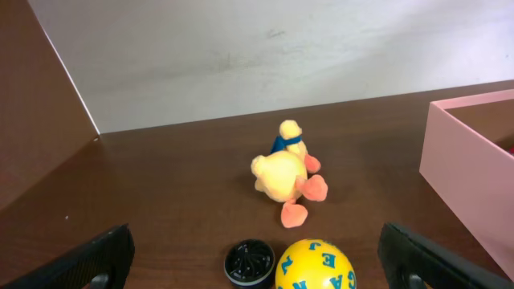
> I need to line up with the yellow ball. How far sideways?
Right: 47 millimetres.
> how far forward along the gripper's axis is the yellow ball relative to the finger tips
73 millimetres.
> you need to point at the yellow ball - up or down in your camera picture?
Down.
